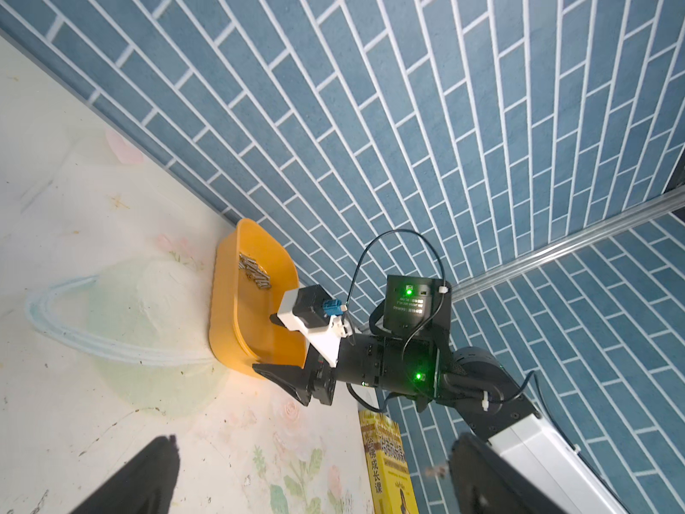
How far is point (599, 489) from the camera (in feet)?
0.814

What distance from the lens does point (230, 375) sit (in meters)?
0.383

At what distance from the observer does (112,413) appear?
238 millimetres

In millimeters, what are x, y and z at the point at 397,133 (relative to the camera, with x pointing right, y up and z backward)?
(90, 196, -520)

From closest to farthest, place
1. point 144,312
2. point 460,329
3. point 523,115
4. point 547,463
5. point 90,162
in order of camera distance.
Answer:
point 547,463
point 144,312
point 90,162
point 523,115
point 460,329

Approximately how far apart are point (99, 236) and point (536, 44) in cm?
63.4

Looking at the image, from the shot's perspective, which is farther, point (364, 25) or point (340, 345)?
point (364, 25)

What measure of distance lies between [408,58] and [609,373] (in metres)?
0.741

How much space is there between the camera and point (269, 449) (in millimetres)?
388

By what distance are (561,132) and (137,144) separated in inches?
29.24

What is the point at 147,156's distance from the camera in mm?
424

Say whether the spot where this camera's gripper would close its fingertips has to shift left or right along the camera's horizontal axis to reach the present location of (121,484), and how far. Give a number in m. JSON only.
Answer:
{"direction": "left", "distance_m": 0.044}

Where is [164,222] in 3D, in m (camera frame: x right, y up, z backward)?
(-0.259, 0.046, -0.394)

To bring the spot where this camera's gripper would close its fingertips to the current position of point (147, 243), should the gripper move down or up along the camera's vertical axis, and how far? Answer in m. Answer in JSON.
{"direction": "up", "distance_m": 0.072}

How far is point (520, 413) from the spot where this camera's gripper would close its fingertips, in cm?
23.9

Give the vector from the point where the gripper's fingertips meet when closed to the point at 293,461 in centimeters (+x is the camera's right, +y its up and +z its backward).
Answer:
(-6.7, -23.8, -32.8)

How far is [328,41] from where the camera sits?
0.402 m

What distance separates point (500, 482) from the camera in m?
0.070

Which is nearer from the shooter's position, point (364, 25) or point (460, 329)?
point (364, 25)

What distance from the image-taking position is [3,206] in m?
0.233

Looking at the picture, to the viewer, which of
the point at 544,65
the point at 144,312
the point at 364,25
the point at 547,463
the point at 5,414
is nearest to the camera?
the point at 5,414

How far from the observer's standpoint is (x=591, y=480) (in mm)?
248

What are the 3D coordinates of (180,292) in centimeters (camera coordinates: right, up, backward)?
(-22.1, -4.6, -36.5)

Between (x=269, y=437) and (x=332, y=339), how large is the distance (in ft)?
0.710

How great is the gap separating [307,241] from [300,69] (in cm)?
33.0

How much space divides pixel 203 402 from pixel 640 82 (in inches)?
32.67
